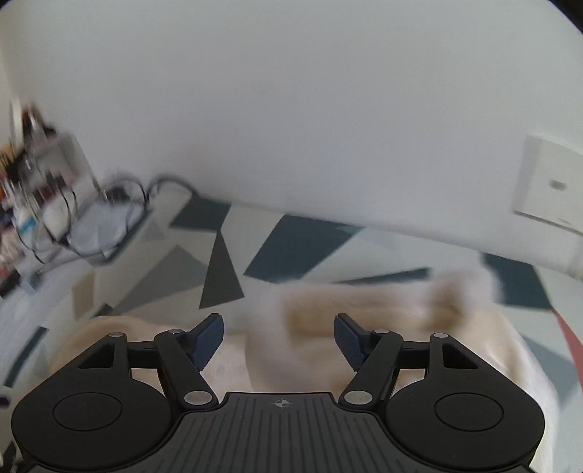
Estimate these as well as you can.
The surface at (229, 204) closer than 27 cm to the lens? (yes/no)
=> No.
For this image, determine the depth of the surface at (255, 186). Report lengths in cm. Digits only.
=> 40.2
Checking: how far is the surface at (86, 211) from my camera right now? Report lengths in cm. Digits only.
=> 51.9
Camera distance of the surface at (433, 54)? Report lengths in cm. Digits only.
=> 17.1
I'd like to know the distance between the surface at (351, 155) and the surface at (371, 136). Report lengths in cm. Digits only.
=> 3.6
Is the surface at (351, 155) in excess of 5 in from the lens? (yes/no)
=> Yes.
